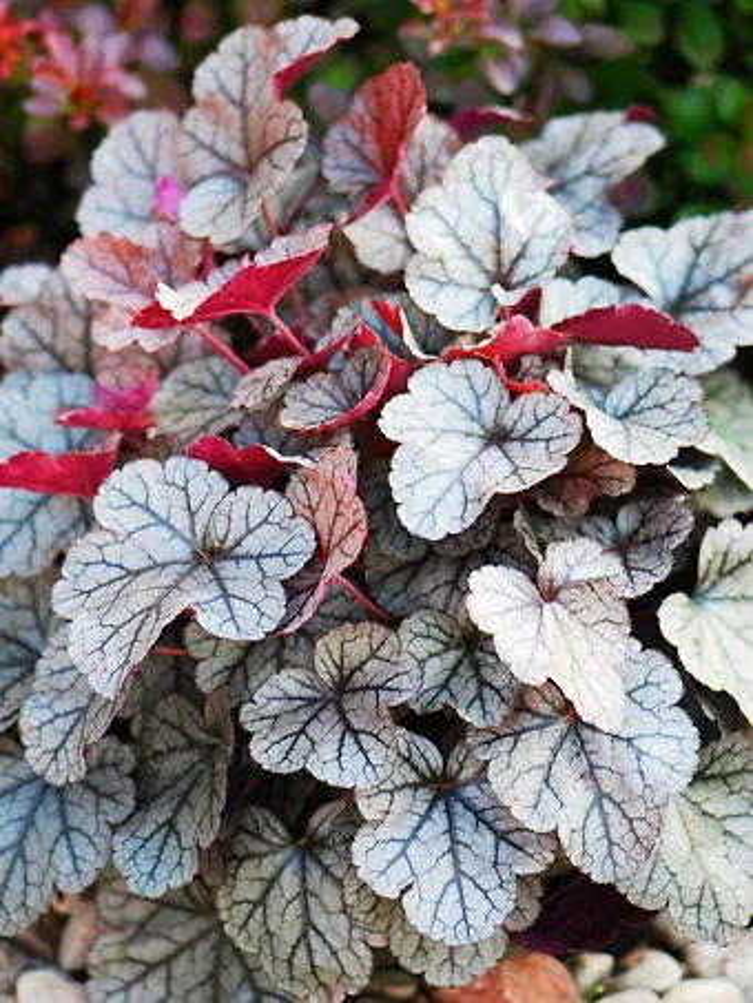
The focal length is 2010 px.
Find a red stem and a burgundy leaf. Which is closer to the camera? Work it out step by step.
Red stem: pixel (364, 601), depth ~ 62.6 cm
Burgundy leaf: pixel (375, 136), depth ~ 69.5 cm
Compare the depths: 62.6 < 69.5
Closer to the camera: red stem
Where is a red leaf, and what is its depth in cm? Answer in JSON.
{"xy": [240, 284], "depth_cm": 60.3}
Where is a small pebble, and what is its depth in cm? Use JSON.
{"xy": [650, 973], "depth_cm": 66.8}
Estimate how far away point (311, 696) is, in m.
0.606
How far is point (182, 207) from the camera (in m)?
0.690
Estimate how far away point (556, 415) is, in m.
0.614
